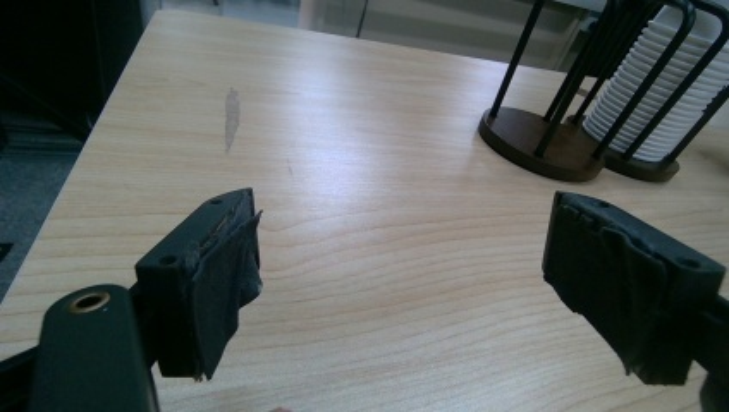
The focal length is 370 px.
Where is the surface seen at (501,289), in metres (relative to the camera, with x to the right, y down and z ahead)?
(0.067, 0.041, 0.181)

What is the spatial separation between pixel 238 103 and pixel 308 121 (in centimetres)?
5.2

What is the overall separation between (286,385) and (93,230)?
10.4 centimetres

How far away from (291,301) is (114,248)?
0.245 feet

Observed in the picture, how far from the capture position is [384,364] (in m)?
0.136

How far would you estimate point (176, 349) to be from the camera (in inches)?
2.72

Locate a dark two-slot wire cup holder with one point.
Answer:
(551, 136)

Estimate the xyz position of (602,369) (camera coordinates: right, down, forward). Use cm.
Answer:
(10.2, 7.0, 15.7)

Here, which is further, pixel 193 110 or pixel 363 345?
pixel 193 110

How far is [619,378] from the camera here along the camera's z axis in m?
0.155

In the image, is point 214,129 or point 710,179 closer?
point 214,129

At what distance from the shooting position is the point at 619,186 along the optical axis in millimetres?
307

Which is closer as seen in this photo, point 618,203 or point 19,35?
point 618,203

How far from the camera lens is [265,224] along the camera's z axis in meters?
0.179

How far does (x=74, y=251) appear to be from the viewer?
0.144 metres

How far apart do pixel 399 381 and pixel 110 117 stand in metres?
0.217

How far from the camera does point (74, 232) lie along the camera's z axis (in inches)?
5.92

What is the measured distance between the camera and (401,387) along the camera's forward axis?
0.131 metres
